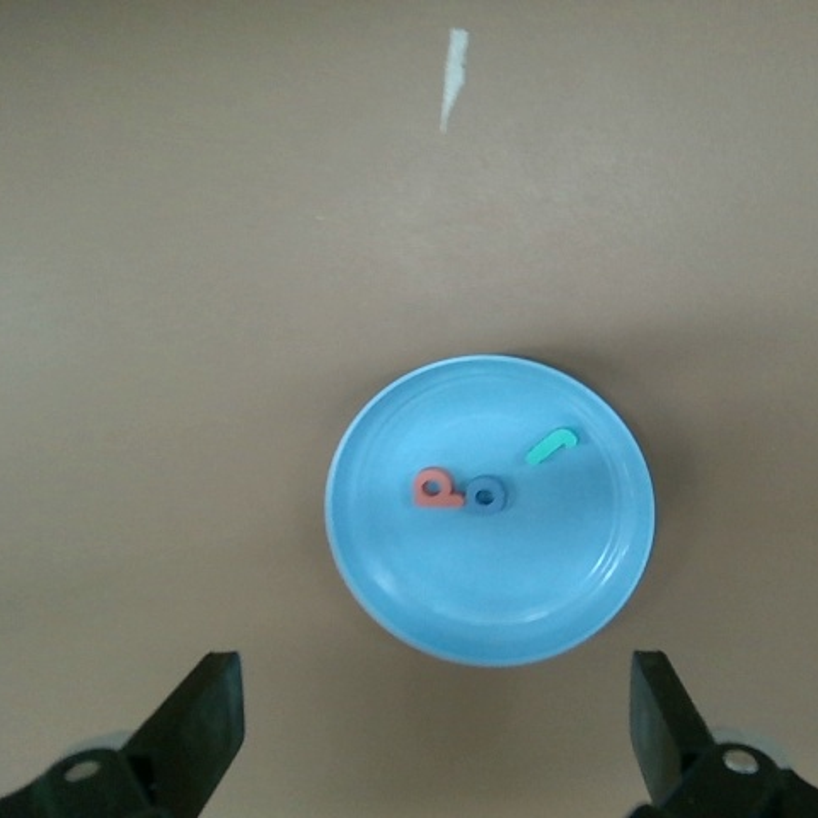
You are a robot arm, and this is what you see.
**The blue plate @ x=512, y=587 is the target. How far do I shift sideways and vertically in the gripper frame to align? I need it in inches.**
1.2 to the right, then 2.7 down

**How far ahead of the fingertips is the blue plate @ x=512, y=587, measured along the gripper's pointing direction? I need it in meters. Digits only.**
0.252

